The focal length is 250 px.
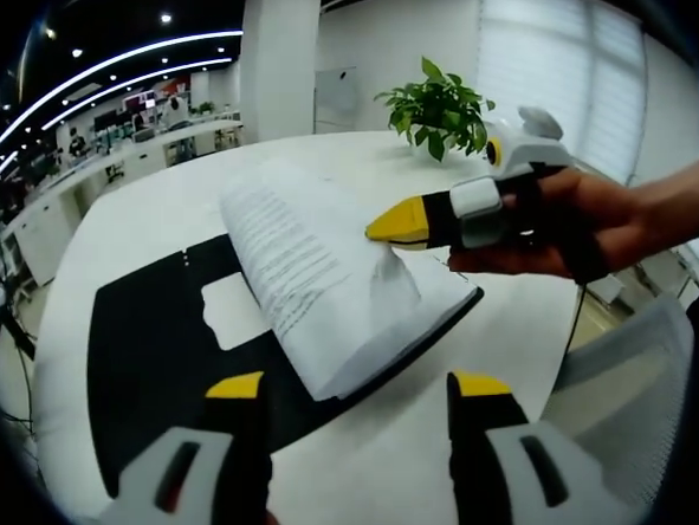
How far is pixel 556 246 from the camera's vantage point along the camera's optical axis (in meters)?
0.14

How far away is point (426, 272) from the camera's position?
11.68 inches

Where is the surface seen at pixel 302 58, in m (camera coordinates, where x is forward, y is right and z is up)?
(2.104, -0.563, 2.324)

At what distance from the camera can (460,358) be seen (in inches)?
8.46

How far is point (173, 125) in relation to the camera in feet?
9.44

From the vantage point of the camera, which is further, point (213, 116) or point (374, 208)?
point (213, 116)

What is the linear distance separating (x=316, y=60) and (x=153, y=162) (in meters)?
2.86

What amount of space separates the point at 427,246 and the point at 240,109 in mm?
3311

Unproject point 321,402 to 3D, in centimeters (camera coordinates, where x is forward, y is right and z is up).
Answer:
(18.1, -2.4, -11.5)

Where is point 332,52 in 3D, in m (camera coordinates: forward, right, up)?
(2.614, -0.265, 2.987)

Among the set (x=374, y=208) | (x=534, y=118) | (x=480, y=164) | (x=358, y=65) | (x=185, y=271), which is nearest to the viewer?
(x=534, y=118)

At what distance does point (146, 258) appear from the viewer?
31.3cm

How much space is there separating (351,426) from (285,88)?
3.04 metres

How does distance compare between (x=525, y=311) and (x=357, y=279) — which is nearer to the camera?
(x=357, y=279)

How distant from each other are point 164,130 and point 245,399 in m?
4.64

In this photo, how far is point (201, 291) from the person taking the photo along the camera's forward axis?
268 millimetres

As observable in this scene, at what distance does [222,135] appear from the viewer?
404.5 centimetres

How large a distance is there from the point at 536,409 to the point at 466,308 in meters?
0.15

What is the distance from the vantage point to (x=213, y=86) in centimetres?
506.6

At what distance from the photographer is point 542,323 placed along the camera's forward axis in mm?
244

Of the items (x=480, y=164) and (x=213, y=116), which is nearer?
(x=480, y=164)

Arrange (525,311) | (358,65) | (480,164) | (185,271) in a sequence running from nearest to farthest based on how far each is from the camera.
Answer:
(525,311) → (185,271) → (480,164) → (358,65)

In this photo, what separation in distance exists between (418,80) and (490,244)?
2808 mm
